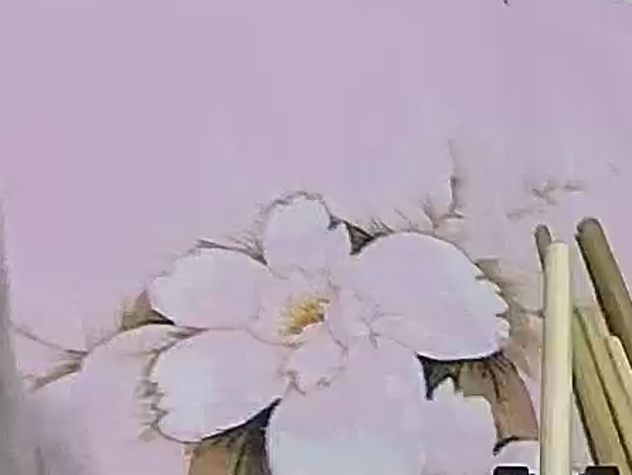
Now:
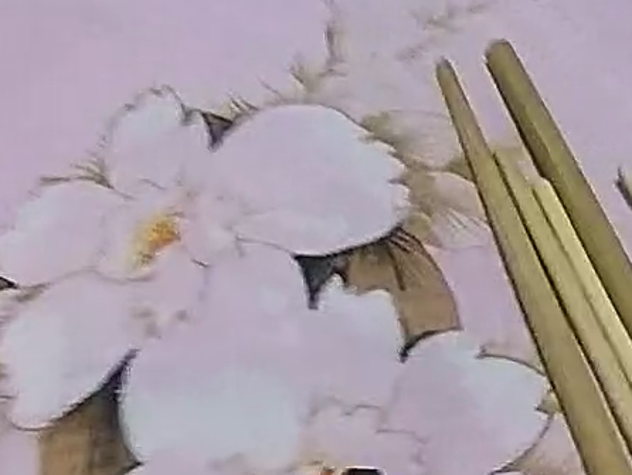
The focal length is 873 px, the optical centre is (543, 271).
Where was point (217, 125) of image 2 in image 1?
[358, 236]
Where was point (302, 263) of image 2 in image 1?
[423, 362]
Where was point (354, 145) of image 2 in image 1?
[469, 279]
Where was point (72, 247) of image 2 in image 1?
[229, 305]
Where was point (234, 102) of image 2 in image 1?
[373, 221]
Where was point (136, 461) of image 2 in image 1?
out of view
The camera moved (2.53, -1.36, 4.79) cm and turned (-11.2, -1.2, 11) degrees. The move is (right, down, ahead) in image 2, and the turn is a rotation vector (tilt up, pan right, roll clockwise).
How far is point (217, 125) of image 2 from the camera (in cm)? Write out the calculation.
Same point in image 1: (358, 236)
Lens distortion: too large to triangulate
Depth by eye ≈ 20.4 cm
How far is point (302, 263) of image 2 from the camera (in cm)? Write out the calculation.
Same point in image 1: (423, 362)
Lens distortion: too large to triangulate
Depth by eye ≈ 18.1 cm
